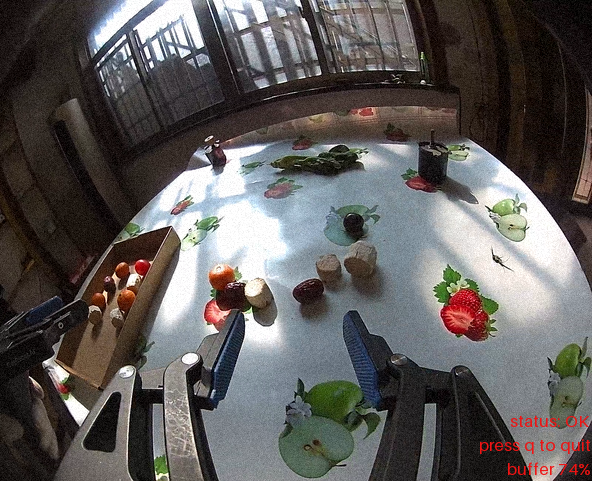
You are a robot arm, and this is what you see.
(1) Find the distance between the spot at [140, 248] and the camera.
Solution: 15.6 in
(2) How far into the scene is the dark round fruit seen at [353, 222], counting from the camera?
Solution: 11.2 in
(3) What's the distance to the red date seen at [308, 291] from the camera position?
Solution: 8.8 in
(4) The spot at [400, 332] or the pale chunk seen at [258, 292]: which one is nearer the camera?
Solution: the spot at [400, 332]
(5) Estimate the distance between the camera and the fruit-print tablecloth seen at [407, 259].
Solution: 9.4 in
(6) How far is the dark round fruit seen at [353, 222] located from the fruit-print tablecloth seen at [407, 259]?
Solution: 3.3 in
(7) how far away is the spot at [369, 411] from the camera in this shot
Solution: 5.6 in
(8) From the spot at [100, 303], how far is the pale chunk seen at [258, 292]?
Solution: 12.9 in
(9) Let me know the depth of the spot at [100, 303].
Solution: 11.7 in
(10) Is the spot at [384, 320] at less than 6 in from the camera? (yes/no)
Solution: no
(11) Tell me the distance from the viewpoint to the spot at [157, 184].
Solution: 64.3 in
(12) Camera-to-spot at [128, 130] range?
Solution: 58.8 in
